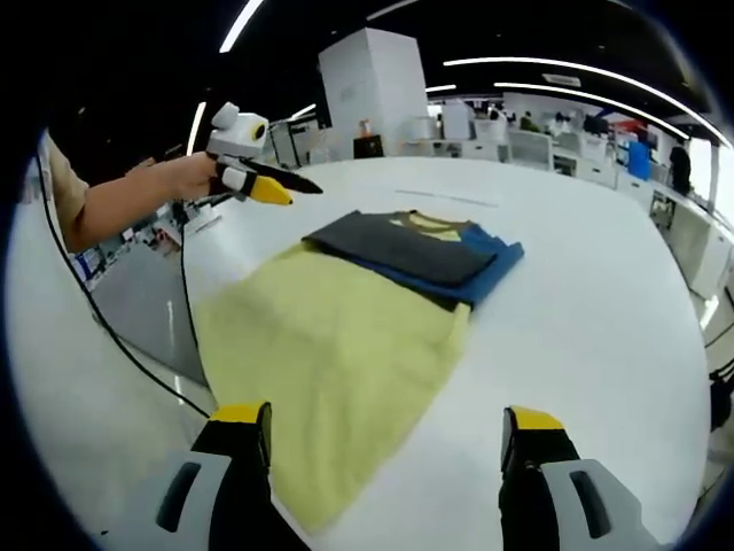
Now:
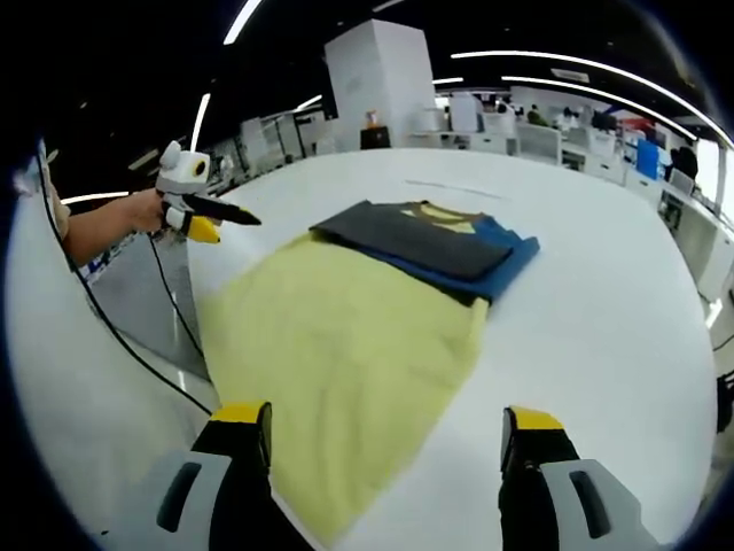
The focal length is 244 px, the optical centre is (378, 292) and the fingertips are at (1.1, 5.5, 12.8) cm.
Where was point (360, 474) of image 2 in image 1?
[347, 469]
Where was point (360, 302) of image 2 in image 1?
[348, 309]
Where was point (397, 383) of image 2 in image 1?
[382, 385]
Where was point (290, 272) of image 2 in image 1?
[283, 280]
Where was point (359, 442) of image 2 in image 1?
[347, 440]
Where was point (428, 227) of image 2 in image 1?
[415, 236]
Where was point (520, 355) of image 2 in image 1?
[502, 356]
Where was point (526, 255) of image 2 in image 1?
[511, 260]
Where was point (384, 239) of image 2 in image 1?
[372, 248]
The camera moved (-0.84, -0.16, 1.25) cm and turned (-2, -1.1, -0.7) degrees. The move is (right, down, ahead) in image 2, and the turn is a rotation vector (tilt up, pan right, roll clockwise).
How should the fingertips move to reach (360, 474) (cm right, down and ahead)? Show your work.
Match in image 1: (347, 469)
Lens distortion: too large to triangulate
Depth by eye ≈ 12.3 cm
Right of the camera ≈ -1.1 cm
Down from the camera ≈ 11.5 cm
From the fingertips = (right, down, depth) - fingertips = (-1.1, 11.5, 12.3) - (1.1, 5.5, 12.8) = (-2.2, 6.0, -0.5) cm
Between the fingers? no
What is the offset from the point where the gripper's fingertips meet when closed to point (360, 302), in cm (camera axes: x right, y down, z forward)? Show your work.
Match in image 1: (348, 309)
Lens distortion: small
Without the rotation = (348, 309) rotated by (2, 1.1, 0.7) degrees = (353, 300)
Disparity in x = 353 - 360 = -7 px, too small to triangulate
Depth by eye ≈ 25.1 cm
Right of the camera = (x - centre x) · depth / focal length = (360 - 378) · 25.1 / 244 = -1.9 cm
Down from the camera = (y - centre y) · depth / focal length = (302 - 292) · 25.1 / 244 = 1.0 cm
From the fingertips = (right, down, depth) - fingertips = (-1.9, 1.0, 25.1) - (1.1, 5.5, 12.8) = (-3.0, -4.5, 12.3) cm
Between the fingers? no
